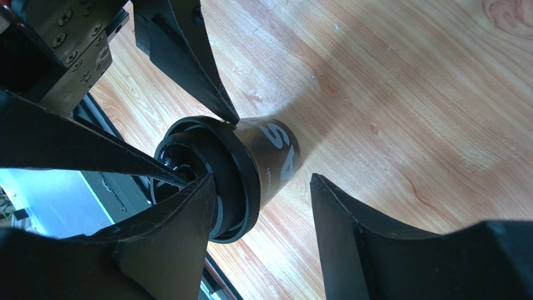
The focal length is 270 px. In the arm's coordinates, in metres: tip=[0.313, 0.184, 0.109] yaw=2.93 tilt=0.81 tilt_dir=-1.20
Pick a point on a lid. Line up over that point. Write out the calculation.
Lid: at (247, 188)
Spot straight below the gripper: (320, 145)
Error right in the image ≈ -0.009 m
Error up in the image ≈ -0.006 m
Image right, in the arm's axes = (cos(yaw), sin(yaw)) = (cos(2.93), sin(2.93)) = (-0.978, 0.210)
Image up, in the arm's axes = (-sin(yaw), cos(yaw)) = (-0.210, -0.978)
Move = error right · image right + error up · image up = -0.009 · (-0.978, 0.210) + (-0.006) · (-0.210, -0.978) = (0.010, 0.004) m
New position = tip + move = (0.313, 0.184) + (0.010, 0.004) = (0.323, 0.188) m
Length of the move = √(0.010² + 0.004²) = 0.011 m
Lined up already (within 0.02 m)? 0.011 < 0.02, so yes
